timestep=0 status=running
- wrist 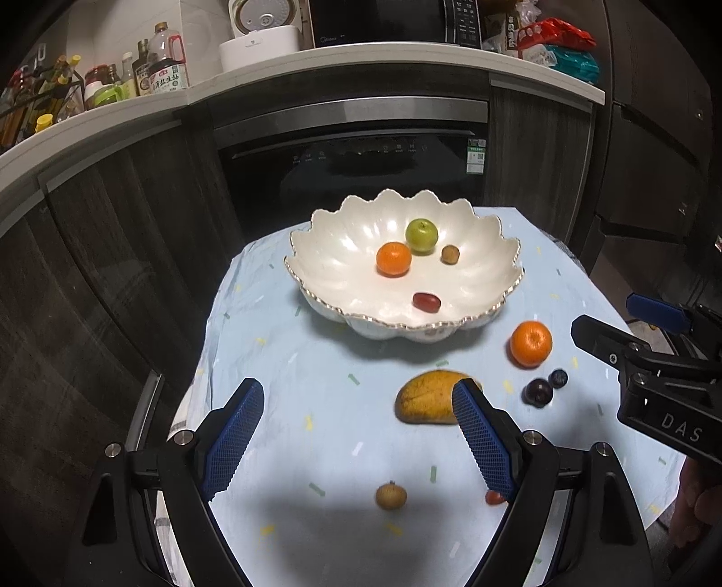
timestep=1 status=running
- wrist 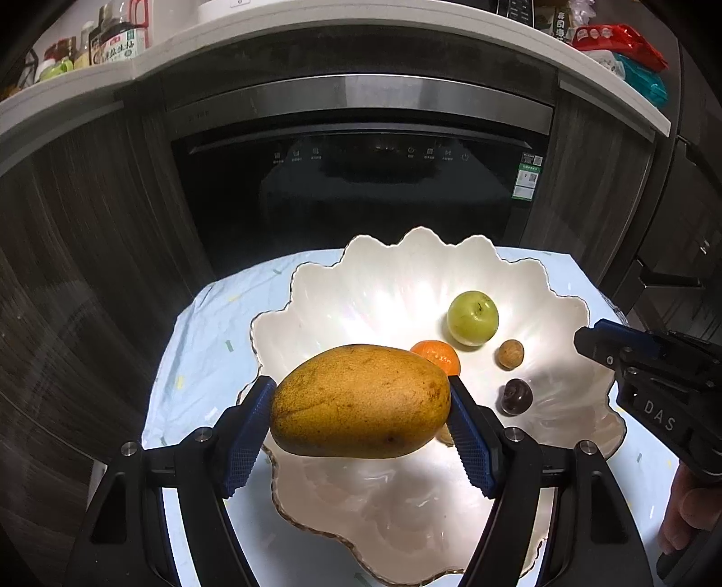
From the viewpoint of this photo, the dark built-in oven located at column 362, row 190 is 39.0 centimeters away.
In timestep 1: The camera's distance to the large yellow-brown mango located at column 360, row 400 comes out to 9.2 centimeters.
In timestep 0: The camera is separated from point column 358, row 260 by 39.0 centimeters.
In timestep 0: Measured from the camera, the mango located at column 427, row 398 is 21.2 centimeters away.
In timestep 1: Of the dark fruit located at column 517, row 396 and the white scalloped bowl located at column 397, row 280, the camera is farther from the white scalloped bowl.
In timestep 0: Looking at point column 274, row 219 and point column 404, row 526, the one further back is point column 274, row 219.
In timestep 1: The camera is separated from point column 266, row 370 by 17.3 centimeters.
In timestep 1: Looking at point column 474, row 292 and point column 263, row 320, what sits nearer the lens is point column 263, row 320.
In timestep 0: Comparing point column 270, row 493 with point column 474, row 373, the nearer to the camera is point column 270, row 493.
